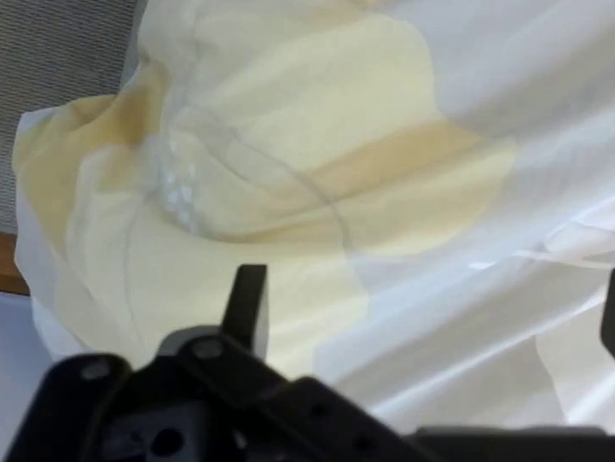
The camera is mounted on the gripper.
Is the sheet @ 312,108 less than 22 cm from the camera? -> No.
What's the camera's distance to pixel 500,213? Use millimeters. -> About 366 mm from the camera.
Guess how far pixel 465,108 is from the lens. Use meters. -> Maybe 0.348 m.
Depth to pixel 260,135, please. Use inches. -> I'd estimate 14.1 in.
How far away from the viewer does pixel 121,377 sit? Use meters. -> Its depth is about 0.106 m.
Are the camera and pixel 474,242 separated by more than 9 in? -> Yes.
